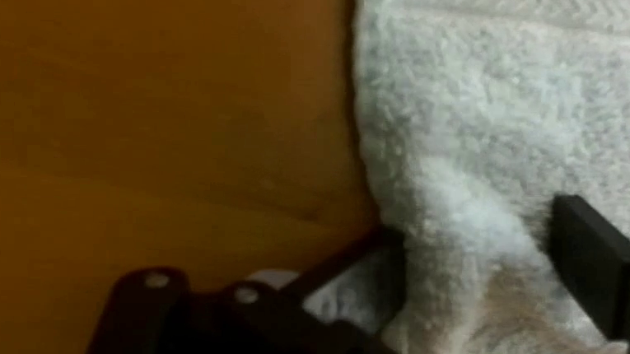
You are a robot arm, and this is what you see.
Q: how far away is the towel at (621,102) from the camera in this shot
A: 152 millimetres.
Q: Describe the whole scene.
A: The view looks closely at a smooth orange-brown wooden surface on the left and a whitish, fuzzy towel on the right. Black gripper parts reach in from the bottom and the right edge, over and beside the cloth. The image is somewhat blurry.
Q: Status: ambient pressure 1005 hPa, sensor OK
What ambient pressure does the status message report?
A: The reported ambient pressure is 1005 hPa.
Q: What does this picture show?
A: A pale, fluffy towel lies on an orange-brown wooden surface, with dark gripper parts at the bottom and right edges.
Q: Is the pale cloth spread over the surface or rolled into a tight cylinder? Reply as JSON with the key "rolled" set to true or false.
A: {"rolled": false}
